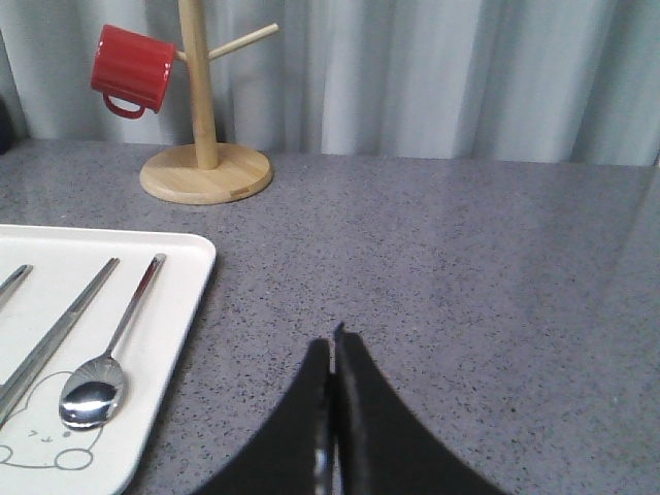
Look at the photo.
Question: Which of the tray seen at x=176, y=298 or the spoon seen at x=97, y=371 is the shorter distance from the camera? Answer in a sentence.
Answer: The spoon sits closer.

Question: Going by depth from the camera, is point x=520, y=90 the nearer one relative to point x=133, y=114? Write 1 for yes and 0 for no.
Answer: 0

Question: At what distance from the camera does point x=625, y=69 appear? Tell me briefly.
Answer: 62.0 centimetres or so.

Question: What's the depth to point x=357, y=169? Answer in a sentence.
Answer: I'd say 64.1 centimetres.

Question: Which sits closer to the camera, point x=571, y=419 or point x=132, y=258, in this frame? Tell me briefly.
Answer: Point x=571, y=419, by the look of it.

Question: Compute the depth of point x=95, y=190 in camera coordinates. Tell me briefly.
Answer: Close to 56.4 centimetres.

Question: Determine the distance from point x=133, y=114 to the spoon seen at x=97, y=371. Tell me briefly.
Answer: About 32.0 centimetres.

